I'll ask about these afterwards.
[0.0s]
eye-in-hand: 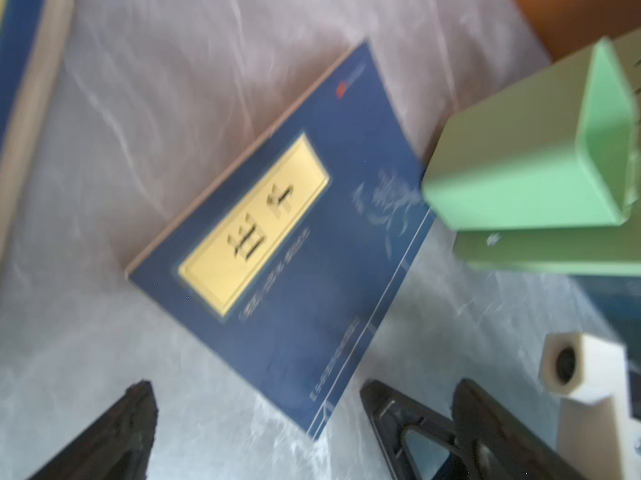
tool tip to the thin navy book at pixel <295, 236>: 9 cm
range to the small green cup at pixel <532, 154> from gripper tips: 17 cm
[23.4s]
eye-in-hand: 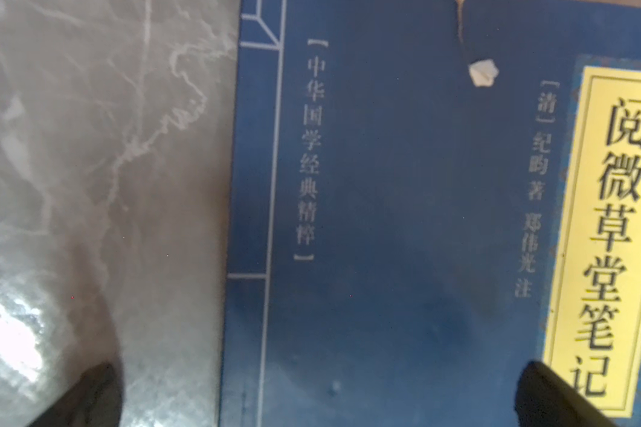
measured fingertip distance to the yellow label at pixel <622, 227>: 9 cm
